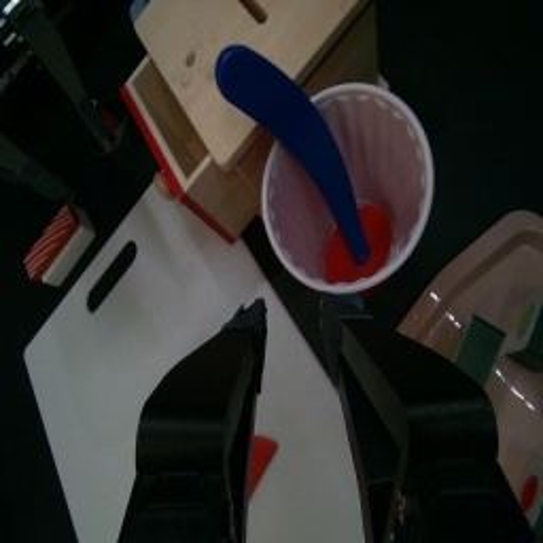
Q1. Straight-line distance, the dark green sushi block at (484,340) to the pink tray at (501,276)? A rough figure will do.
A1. roughly 6 centimetres

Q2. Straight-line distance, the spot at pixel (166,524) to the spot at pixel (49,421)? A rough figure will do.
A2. roughly 38 centimetres

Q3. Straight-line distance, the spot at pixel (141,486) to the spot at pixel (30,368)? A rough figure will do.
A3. roughly 41 centimetres

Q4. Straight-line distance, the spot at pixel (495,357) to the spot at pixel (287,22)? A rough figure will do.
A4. roughly 21 centimetres

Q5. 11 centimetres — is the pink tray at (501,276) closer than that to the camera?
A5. no

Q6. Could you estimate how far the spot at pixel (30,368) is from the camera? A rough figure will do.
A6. That's 38 centimetres.

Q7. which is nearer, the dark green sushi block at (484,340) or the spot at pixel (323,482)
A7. The dark green sushi block at (484,340), it seems.

